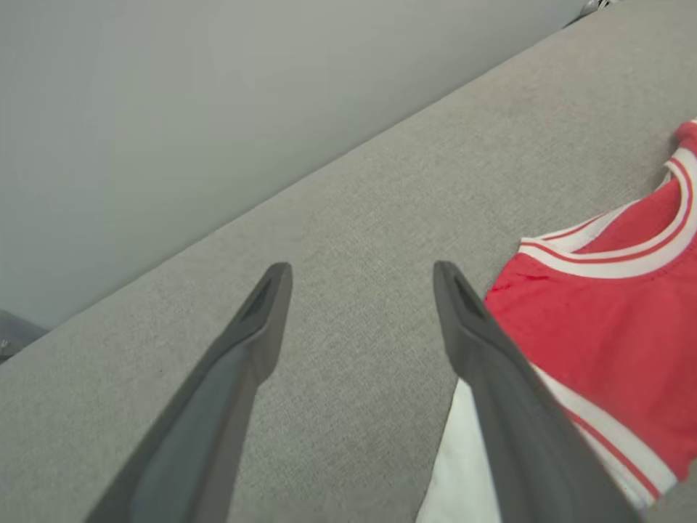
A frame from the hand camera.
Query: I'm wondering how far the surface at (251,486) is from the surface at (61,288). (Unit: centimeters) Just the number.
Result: 49.4
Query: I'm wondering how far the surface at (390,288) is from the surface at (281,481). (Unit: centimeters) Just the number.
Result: 13.7
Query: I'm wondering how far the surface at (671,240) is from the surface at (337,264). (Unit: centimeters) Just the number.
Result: 22.4
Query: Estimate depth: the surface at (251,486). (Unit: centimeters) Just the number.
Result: 20.5
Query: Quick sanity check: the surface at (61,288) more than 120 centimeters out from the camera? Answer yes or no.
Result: no
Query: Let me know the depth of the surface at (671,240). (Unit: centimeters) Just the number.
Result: 22.1
